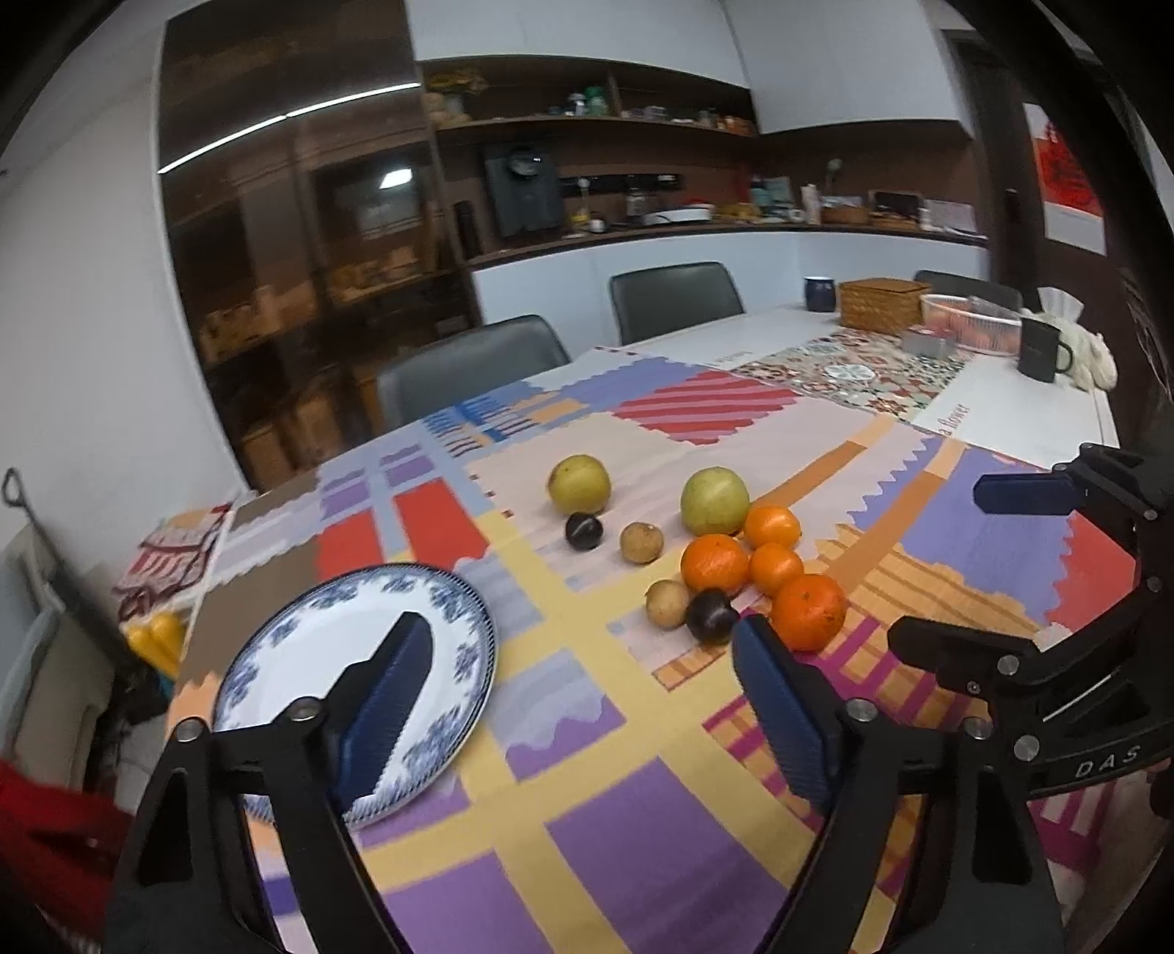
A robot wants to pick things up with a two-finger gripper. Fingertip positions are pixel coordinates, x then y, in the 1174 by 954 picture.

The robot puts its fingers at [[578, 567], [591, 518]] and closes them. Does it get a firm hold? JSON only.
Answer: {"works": false, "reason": "blocked"}

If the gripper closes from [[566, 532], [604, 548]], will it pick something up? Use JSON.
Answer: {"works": true}

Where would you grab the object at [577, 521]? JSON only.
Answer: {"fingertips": [[550, 541], [624, 537]]}

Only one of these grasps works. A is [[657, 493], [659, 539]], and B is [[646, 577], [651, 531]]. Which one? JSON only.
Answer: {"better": "B", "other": "misses"}

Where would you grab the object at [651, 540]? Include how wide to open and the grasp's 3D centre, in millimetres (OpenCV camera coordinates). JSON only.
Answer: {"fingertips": [[615, 567], [672, 538]], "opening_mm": 47, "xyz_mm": [42, 36, 299]}

